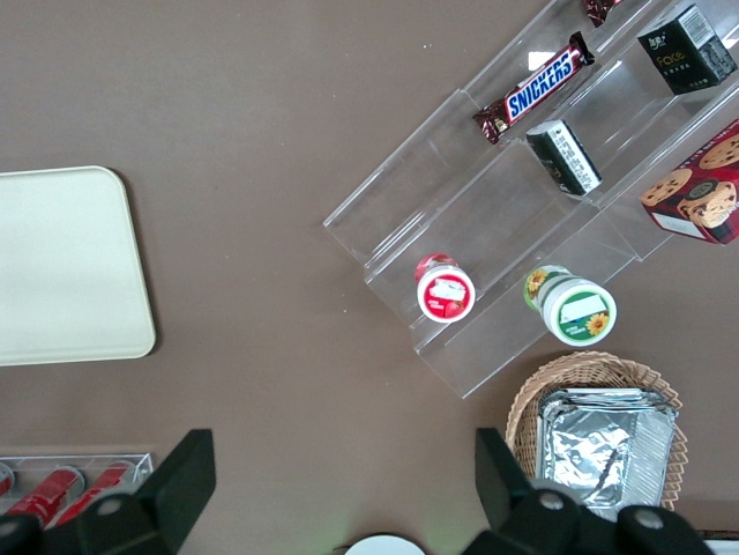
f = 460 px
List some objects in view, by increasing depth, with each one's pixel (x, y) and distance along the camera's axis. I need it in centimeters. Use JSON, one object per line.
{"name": "white tub with green label", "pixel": [577, 310], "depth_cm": 35.4}
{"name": "white round object", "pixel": [446, 294], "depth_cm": 38.4}
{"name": "small black box", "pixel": [555, 146], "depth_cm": 41.4}
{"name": "chocolate candy bar", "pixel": [499, 116], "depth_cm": 48.5}
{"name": "clear plastic bin", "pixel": [495, 211], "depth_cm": 56.5}
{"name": "wicker basket", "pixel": [588, 369], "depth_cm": 61.0}

